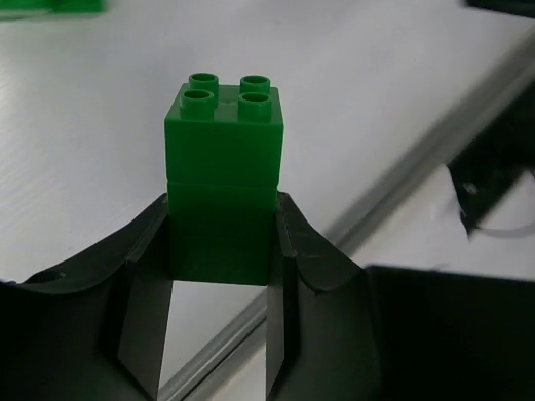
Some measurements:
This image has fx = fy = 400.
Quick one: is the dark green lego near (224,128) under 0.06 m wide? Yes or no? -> Yes
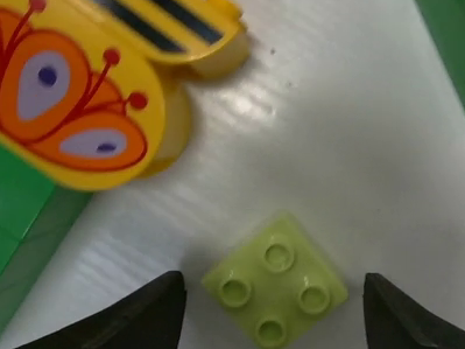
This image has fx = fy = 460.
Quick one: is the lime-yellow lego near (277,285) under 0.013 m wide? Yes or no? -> No
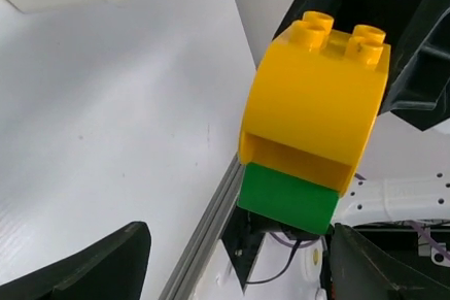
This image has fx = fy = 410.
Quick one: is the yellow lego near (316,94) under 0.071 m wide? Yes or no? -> Yes
